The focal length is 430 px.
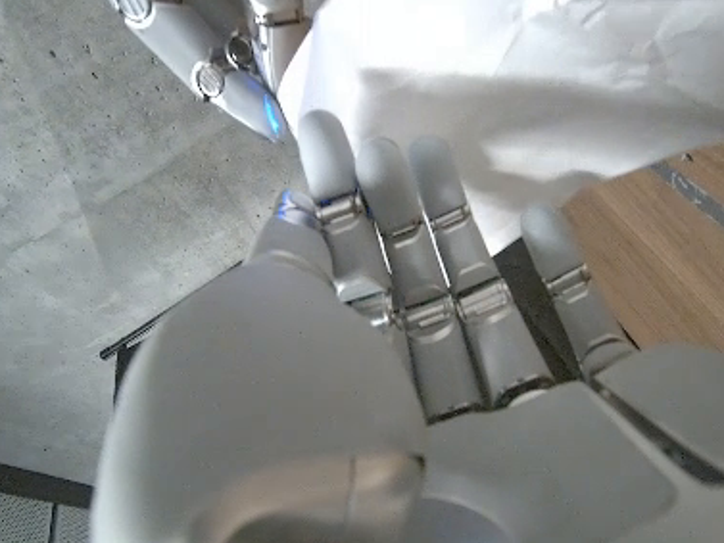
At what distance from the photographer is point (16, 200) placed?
33.93 inches

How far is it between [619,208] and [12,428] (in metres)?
1.524

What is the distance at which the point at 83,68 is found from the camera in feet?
2.510

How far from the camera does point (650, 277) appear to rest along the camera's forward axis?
1.460 ft

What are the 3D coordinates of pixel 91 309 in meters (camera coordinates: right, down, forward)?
(-0.630, 0.089, 1.055)

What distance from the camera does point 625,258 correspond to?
47.6 centimetres

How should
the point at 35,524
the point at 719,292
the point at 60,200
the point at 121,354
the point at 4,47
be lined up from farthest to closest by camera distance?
the point at 35,524 → the point at 121,354 → the point at 60,200 → the point at 4,47 → the point at 719,292

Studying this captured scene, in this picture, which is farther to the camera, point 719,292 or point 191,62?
point 719,292

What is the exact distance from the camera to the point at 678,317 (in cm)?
42.1

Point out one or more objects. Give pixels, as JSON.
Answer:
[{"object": "sheet", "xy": [561, 70]}]

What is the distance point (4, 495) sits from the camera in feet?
4.135

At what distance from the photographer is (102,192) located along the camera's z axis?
0.895m

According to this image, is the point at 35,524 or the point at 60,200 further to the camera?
the point at 35,524

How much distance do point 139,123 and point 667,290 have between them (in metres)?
0.871

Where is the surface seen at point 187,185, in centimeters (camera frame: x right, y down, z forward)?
(-35.6, -15.9, 93.3)

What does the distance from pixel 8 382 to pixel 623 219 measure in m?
1.374

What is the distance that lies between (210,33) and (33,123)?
2.650 ft

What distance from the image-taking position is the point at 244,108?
0.171 m
